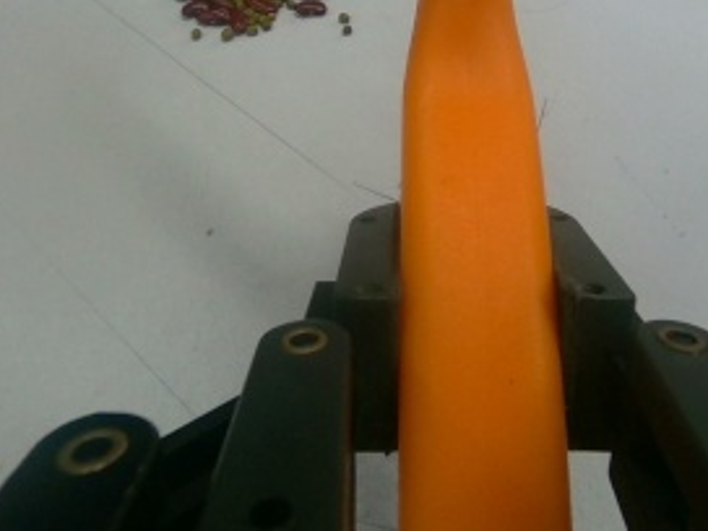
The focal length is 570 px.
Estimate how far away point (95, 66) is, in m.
0.247
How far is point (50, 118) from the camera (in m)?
0.230
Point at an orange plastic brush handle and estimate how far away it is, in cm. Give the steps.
Position in the image: (482, 232)
Edges: (402, 221), (547, 216)
Apparent size = sqrt((547 - 402)**2 + (221 - 216)**2) = 145 px
Physical size ~ 2.3 cm
Distance = focal length * physical size / apparent size = 570 * 2.3 / 145 = 9.0 cm
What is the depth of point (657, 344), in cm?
7.0
